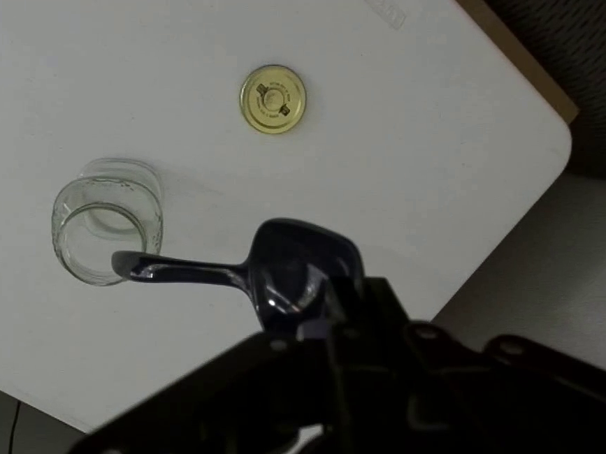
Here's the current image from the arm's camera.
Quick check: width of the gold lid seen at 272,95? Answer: About 6.5 cm.
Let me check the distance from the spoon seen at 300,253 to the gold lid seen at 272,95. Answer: About 36.1 cm.
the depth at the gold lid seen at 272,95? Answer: About 50.9 cm.
